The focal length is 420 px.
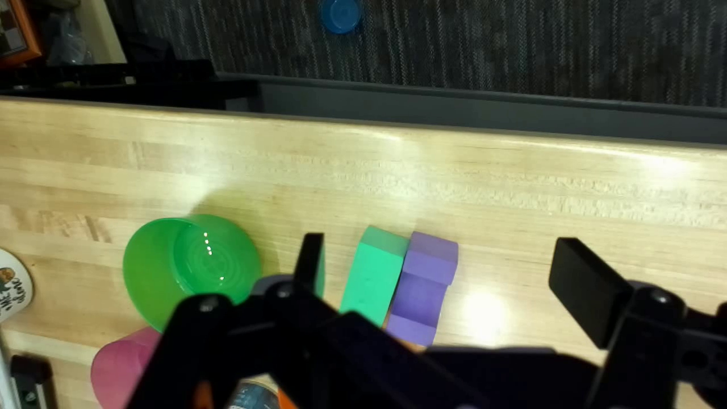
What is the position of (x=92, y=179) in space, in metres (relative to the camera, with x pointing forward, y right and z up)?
(0.406, -0.264, 0.024)

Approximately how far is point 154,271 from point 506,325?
316 millimetres

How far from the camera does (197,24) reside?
136.9 cm

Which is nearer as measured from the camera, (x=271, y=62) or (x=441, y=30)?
(x=441, y=30)

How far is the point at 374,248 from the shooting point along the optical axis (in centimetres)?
30.8

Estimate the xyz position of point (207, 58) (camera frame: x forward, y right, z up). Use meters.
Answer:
(1.396, -0.524, 0.490)

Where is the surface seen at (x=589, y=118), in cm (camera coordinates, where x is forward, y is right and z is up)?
(116.6, 63.0, 24.1)

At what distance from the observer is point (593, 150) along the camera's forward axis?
28.8 centimetres

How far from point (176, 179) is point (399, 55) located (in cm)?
99.0

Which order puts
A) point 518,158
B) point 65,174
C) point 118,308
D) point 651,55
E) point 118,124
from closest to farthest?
point 518,158 < point 118,124 < point 65,174 < point 118,308 < point 651,55

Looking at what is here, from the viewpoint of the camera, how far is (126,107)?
0.38 meters

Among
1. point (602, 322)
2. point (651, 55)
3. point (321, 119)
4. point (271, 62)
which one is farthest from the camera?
point (271, 62)

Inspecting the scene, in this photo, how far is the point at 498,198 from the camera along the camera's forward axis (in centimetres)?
31.3

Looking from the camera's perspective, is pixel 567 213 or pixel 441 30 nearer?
pixel 567 213

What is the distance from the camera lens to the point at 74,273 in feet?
1.46

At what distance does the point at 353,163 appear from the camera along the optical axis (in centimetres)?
33.5

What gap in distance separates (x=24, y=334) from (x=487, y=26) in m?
1.20

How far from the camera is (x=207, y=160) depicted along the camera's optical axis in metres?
0.37

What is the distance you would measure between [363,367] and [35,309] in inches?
21.63

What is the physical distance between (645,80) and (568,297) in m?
1.23

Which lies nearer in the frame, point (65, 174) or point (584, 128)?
point (65, 174)

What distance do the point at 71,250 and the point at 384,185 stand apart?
0.35m

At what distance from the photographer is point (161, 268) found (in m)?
0.39
